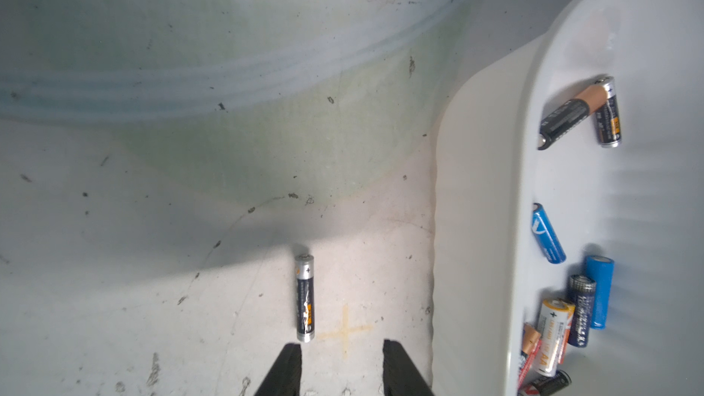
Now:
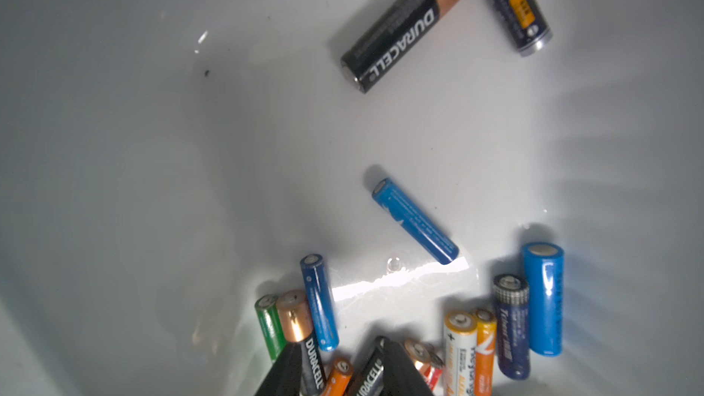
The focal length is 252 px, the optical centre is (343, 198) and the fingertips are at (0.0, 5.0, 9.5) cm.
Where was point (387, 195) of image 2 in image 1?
[540, 214]
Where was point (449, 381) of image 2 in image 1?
[545, 349]
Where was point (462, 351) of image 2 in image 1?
[561, 324]
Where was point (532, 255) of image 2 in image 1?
[596, 262]
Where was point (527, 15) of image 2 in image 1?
[616, 128]
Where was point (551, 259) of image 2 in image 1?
[608, 264]
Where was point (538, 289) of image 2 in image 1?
[600, 283]
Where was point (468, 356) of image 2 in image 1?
[563, 327]
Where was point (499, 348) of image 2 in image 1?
[573, 324]
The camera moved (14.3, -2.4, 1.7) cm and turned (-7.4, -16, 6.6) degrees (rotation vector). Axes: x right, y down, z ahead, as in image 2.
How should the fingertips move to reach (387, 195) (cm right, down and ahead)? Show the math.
Match in image 1: (540, 214)
Lens distortion: small
Without the rotation = (540, 214) rotated by (7.4, 16, -6.6) degrees = (691, 145)
Shift in x = 691 - 387 = 304 px
Pixels from centre = 691 - 343 = 348 px
Depth = (focal length * move right - pixels from centre * move ahead) / shift = (252 * 14.3 - 348 * 1.7) / 304 = (3603.6 - 591.6) / 304 = 3012 / 304 = 9.9 cm
Right of the camera = (x - centre x) * depth / focal length = (387 - 343) * 9.9 / 252 = 1.7 cm
Down from the camera = (y - centre y) * depth / focal length = (195 - 198) * 9.9 / 252 = -0.1 cm
From the fingertips = (right, down, depth) - fingertips = (1.7, -0.1, 9.9) - (0.0, 5.0, 9.5) = (1.7, -5.1, 0.4) cm
If I closed now, would that point be between the fingertips? no
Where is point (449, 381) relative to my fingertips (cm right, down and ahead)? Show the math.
Match in image 1: (545, 349)
Lens distortion: small
Without the rotation = (545, 349) rotated by (7.4, 16, -6.6) degrees = (696, 316)
Shift in x = 696 - 449 = 247 px
Pixels from centre = 696 - 343 = 353 px
Depth = (focal length * move right - pixels from centre * move ahead) / shift = (252 * 14.3 - 353 * 1.7) / 247 = (3603.6 - 600.1) / 247 = 3003.5 / 247 = 12.2 cm
Right of the camera: about 5.1 cm
Down from the camera: about 8.3 cm
From the fingertips = (right, down, depth) - fingertips = (5.1, 8.3, 12.2) - (0.0, 5.0, 9.5) = (5.1, 3.3, 2.7) cm
If I closed now, would that point be between the fingertips? no
